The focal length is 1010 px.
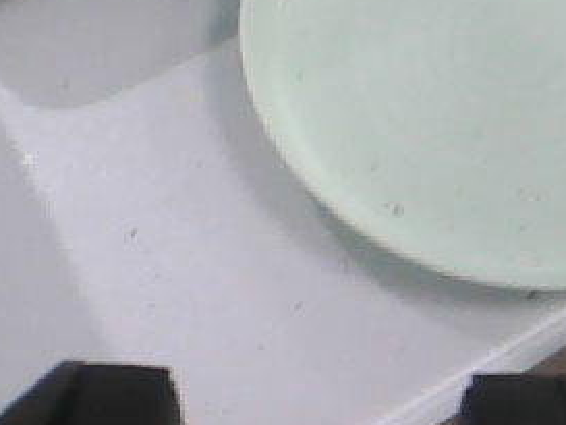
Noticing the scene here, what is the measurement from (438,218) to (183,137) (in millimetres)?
89

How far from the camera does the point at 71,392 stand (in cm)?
10.8

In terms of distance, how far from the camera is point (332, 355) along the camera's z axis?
310 millimetres

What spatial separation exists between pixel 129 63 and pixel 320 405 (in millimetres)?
134

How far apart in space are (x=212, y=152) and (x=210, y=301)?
0.051m

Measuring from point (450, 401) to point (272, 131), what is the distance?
98 millimetres

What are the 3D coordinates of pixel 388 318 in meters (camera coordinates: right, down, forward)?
(0.033, 0.033, 0.313)

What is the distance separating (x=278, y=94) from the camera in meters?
0.334

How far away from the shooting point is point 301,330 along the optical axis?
1.030 feet

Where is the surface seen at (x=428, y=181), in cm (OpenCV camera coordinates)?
(4.6, -1.0, 32.3)

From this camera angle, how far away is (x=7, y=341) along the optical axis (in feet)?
1.046

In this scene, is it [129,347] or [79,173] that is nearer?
[129,347]

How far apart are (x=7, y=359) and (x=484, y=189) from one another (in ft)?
0.517

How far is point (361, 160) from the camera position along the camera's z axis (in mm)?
327

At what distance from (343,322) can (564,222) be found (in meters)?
0.076

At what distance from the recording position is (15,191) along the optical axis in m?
0.336

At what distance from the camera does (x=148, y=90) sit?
1.137ft

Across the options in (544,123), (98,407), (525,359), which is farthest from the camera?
(544,123)

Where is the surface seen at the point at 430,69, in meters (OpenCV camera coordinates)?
(0.049, -0.048, 0.338)

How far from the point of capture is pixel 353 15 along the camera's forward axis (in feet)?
1.137

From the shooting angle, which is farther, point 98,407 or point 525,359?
point 525,359

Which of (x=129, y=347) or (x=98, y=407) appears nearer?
(x=98, y=407)

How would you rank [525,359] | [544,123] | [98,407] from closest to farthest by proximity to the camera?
[98,407] → [525,359] → [544,123]
